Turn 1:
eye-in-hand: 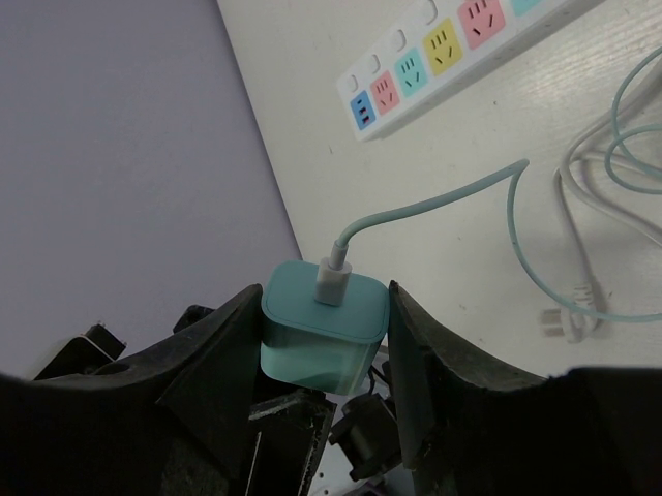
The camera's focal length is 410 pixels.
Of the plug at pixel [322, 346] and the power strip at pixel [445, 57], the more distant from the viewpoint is the power strip.
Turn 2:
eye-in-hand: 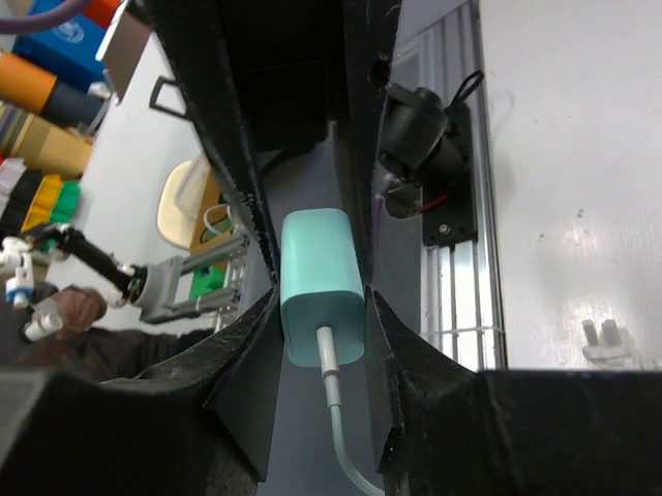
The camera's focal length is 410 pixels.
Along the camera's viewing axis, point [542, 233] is 17 inches out.
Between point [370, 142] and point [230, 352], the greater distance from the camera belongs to point [370, 142].
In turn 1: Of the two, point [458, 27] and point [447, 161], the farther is point [447, 161].
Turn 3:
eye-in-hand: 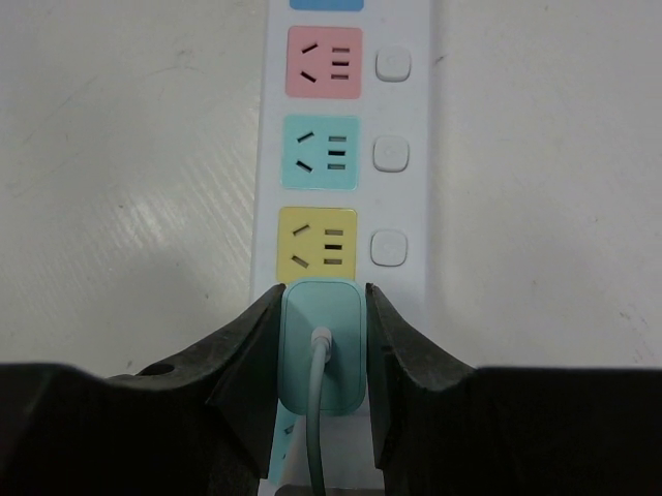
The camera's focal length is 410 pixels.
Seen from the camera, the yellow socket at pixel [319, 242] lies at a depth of 6 inches.
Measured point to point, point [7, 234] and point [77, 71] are 3 inches apart.
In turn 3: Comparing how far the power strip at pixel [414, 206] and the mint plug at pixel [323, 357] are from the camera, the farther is the power strip.
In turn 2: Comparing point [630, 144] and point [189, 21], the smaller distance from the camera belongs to point [189, 21].
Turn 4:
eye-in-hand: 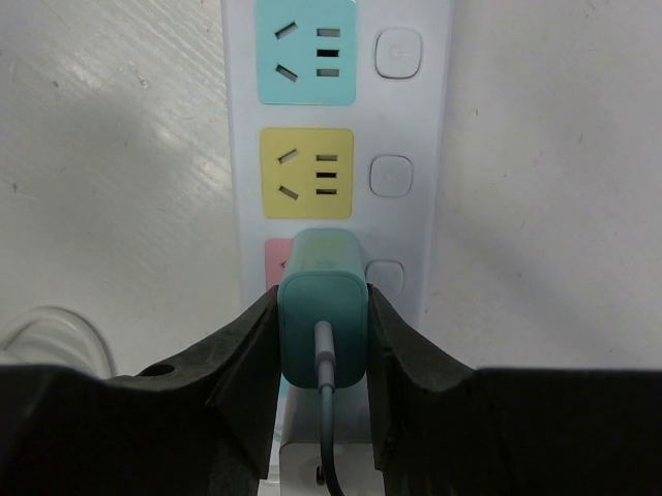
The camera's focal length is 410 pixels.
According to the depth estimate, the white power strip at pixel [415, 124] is 6 inches from the camera.
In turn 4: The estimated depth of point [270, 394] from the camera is 5 inches.
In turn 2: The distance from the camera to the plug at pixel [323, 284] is 5 inches.
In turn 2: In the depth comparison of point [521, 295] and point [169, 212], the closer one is point [521, 295].
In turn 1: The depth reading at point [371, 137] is 18 inches.
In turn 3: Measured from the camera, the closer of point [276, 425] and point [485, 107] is point [276, 425].
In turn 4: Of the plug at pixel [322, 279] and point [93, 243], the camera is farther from point [93, 243].
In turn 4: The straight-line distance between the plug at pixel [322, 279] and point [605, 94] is 6 inches.
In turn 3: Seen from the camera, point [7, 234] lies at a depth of 7 inches.
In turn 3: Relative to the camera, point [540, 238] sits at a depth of 7 inches.
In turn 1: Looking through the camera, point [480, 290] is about 17 inches away.
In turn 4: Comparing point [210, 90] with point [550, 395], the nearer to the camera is point [550, 395].
